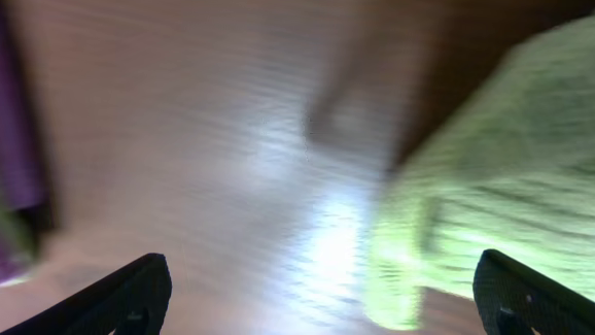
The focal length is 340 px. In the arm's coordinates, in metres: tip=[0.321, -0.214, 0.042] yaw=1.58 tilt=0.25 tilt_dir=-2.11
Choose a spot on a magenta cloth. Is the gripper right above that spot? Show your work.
Magenta cloth: pixel (9, 145)
Where the gripper would land: (340, 191)
Error right in the image: about -0.175 m
Error up in the image: about 0.008 m
Image right, in the arm's axes = (cos(yaw), sin(yaw)) = (cos(1.58), sin(1.58)) = (-0.009, 1.000)
Image up, in the arm's axes = (-sin(yaw), cos(yaw)) = (-1.000, -0.009)
Move = error right * image right + error up * image up = -0.175 * (-0.009, 1.000) + 0.008 * (-1.000, -0.009) = (-0.006, -0.175) m
Target = tip + move = (0.321, -0.214) + (-0.006, -0.175) = (0.315, -0.389) m
Length of the move = sqrt((-0.006)^2 + (-0.175)^2) = 0.175 m
Lined up (within 0.02 m)? 0.175 >= 0.02, so no
